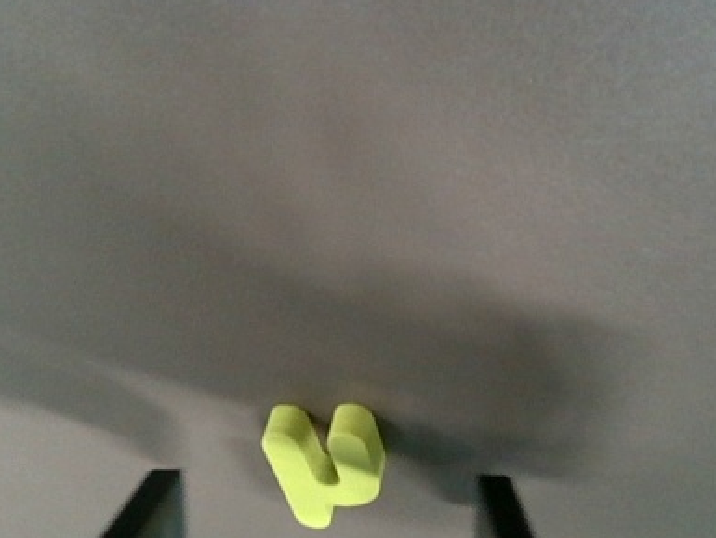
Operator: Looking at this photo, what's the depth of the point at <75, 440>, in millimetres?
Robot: 174 millimetres
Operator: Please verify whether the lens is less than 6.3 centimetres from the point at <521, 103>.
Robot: no
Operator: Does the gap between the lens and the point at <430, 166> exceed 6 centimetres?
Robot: yes
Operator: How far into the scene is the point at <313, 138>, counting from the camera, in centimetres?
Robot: 11.0 centimetres
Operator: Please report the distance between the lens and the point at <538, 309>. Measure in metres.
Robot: 0.123 metres
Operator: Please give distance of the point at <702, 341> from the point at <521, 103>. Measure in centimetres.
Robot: 5.4 centimetres
